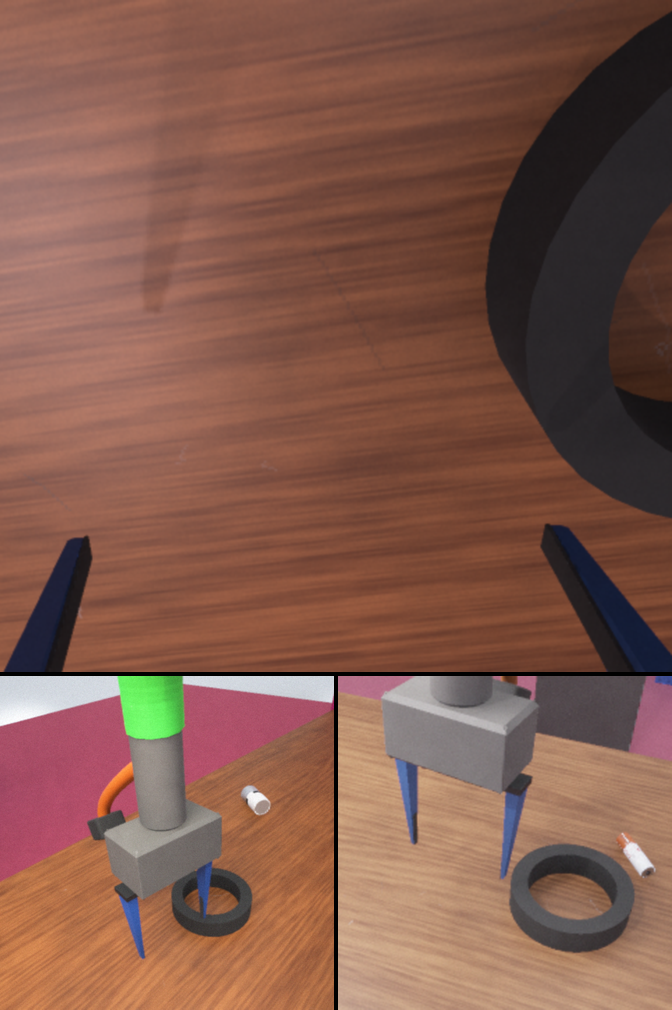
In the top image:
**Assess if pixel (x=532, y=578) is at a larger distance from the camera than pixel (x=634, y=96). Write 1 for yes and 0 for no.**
1

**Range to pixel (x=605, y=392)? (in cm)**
13.5

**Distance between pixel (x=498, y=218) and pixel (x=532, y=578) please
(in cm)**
10.7

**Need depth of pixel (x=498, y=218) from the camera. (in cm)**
14.1

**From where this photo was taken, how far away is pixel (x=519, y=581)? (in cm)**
19.5

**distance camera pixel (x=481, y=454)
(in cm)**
17.1

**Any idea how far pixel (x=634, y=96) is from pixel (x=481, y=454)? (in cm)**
8.8

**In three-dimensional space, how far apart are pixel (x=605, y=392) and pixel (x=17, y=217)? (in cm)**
11.9

